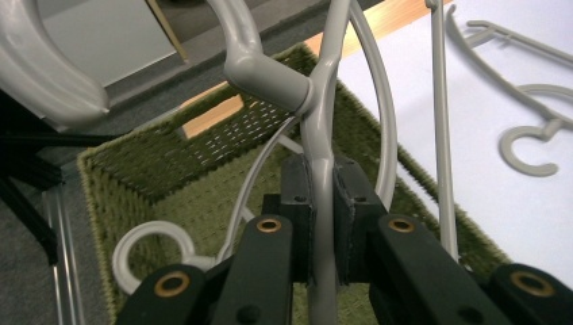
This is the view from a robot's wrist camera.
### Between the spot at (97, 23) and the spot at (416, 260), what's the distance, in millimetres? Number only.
1378

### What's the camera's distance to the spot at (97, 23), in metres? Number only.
1.094

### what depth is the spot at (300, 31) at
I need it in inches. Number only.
57.2

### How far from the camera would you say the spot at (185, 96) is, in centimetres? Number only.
134.2

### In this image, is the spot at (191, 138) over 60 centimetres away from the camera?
no

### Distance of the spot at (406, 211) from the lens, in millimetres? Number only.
286

